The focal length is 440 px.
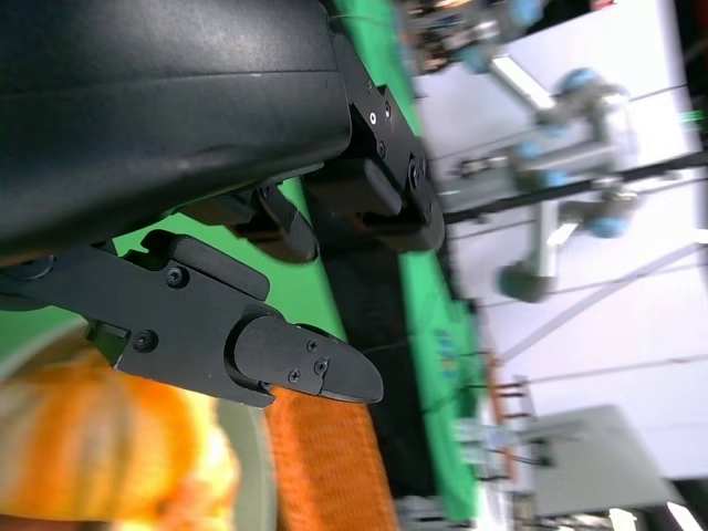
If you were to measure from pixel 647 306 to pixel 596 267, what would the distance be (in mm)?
290

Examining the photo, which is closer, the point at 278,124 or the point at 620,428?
the point at 278,124

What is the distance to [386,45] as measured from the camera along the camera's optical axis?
48.24 inches

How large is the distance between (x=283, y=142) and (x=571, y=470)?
1.57 meters

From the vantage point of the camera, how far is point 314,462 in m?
0.50

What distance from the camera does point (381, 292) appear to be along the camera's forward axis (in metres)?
0.97

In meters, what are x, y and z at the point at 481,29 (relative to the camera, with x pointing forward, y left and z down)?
(1.031, -0.288, -0.572)

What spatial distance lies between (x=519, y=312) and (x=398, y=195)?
215.1 centimetres

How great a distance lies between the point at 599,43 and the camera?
1.61 metres

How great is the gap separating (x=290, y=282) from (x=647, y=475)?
1249 millimetres

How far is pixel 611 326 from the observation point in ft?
6.51

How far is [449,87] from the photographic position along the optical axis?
171.6cm

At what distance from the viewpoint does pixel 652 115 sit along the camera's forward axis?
5.400 feet

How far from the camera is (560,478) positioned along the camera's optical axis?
1.33m

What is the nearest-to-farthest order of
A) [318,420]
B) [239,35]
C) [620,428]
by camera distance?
[239,35]
[318,420]
[620,428]

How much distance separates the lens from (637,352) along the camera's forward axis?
1993mm

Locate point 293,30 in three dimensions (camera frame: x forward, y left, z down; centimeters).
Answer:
(7.6, 1.2, -4.2)

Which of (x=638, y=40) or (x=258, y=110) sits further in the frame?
(x=638, y=40)

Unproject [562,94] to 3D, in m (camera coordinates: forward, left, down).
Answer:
(1.502, -0.702, -0.604)

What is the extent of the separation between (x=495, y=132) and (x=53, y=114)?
1788mm

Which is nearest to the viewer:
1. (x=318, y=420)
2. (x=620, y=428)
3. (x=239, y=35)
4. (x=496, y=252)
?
(x=239, y=35)

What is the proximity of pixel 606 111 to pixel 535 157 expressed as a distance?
1.159ft
